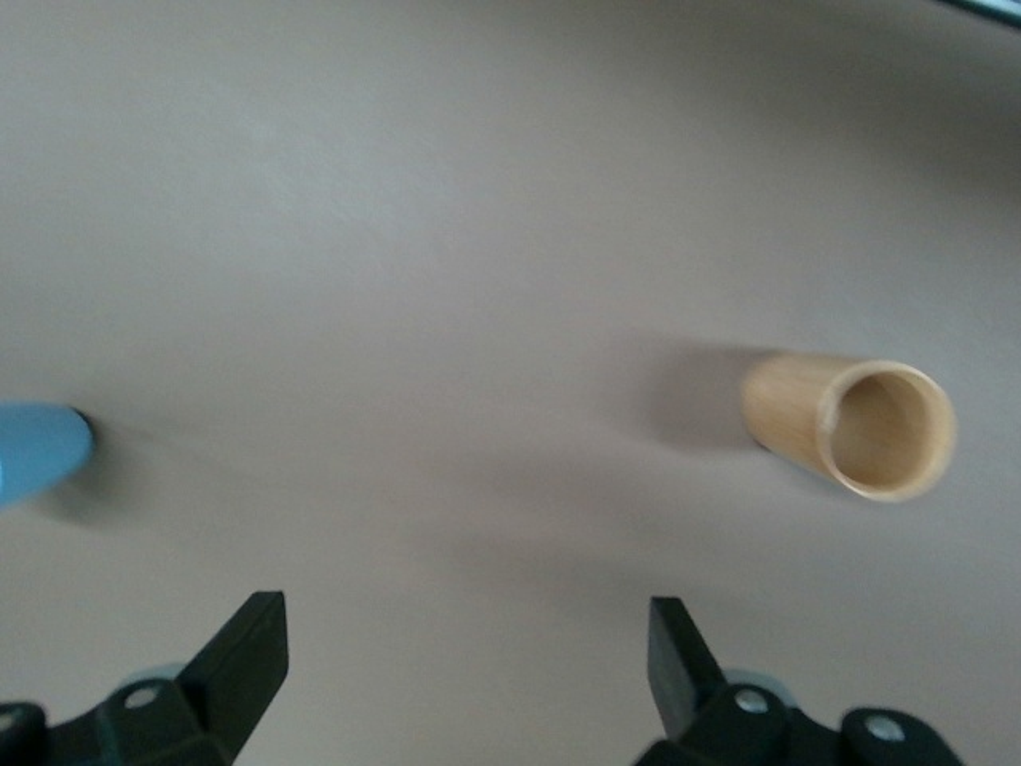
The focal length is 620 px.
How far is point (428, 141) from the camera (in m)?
0.464
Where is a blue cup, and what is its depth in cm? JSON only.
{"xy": [43, 438], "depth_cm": 43.6}
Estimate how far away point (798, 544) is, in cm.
49.9
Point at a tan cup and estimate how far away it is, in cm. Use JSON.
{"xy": [870, 423], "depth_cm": 42.9}
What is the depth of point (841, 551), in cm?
50.0
